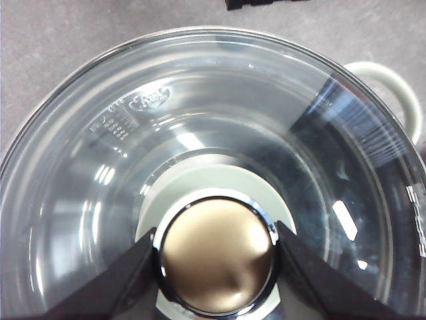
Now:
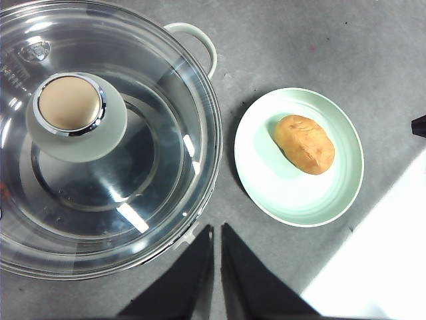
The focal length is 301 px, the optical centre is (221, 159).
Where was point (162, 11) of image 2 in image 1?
[301, 28]
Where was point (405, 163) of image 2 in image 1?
out of view
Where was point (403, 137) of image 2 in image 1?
out of view
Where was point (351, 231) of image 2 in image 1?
out of view
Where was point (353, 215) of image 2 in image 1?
out of view
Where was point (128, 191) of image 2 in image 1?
hidden
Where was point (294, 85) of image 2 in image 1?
out of view
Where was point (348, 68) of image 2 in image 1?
out of view
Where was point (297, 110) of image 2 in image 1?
out of view
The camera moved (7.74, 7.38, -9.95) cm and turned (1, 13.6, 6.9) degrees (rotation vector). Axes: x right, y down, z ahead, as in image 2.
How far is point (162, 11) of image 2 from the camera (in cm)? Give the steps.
In image 1: (301, 28)
Lens distortion: small
Without the rotation = (301, 28) rotated by (-1, -13.6, -6.9) degrees = (212, 34)
Disparity in x = 212 - 162 = 50 px
Pixels from centre = 212 - 221 = -9 px
Depth = (focal length * move right - pixels from centre * move ahead) / disparity = (301 * 7.74 - (-9) * (-9.95)) / 50 = (2329.74 - 89.55) / 50 = 2240.19 / 50 = 44.8 cm
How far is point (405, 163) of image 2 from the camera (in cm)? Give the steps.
In image 1: out of view, so can't triangulate
Depth ≈ 50.8 cm
